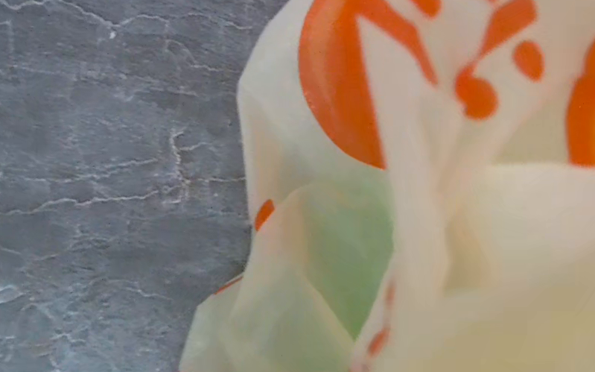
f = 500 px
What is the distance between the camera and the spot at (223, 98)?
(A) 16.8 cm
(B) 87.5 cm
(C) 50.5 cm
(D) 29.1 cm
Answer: (A)
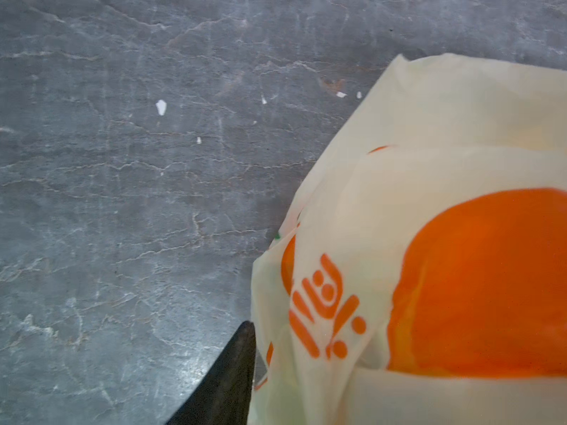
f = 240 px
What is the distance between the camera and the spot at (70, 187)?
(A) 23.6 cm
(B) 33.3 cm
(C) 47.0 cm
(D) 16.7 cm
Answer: (D)
